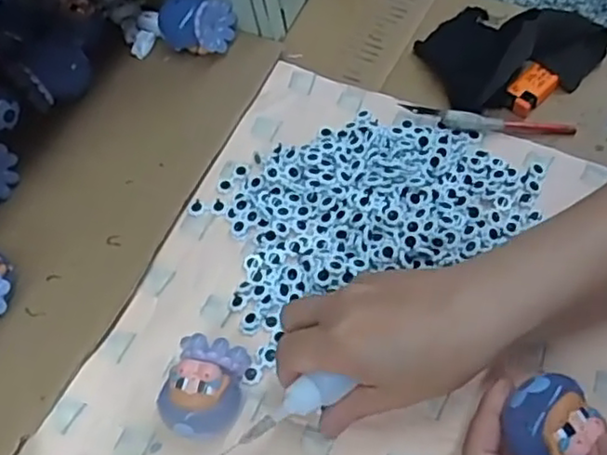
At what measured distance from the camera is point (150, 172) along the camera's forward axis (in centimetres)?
44.9

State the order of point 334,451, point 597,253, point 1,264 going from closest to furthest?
point 597,253
point 334,451
point 1,264

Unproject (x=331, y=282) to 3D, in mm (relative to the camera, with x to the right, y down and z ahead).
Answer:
(16, 32, 382)

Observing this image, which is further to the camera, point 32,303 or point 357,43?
point 357,43

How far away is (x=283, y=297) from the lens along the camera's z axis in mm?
393

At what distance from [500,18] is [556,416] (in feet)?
1.077

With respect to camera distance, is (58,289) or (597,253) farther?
(58,289)

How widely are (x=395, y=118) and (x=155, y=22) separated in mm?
194

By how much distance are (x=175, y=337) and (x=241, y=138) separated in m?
0.148

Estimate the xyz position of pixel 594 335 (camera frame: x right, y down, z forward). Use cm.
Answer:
(16.5, 6.1, 36.2)

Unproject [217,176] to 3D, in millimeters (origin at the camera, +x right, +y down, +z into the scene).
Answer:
(-58, -34, 454)

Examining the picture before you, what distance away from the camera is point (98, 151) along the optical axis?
1.520 ft

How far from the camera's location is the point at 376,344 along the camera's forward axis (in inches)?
11.85

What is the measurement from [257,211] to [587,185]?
0.213 meters

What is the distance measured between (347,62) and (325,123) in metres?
0.056

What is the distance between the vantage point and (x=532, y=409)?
0.280 m

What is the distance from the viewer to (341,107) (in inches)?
18.69

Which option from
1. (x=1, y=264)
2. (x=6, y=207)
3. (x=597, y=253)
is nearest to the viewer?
(x=597, y=253)

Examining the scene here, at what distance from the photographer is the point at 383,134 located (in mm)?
441

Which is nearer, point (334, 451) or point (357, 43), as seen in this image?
point (334, 451)

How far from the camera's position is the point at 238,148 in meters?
0.463

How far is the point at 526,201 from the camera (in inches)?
16.14

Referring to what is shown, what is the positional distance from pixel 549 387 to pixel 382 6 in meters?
0.344
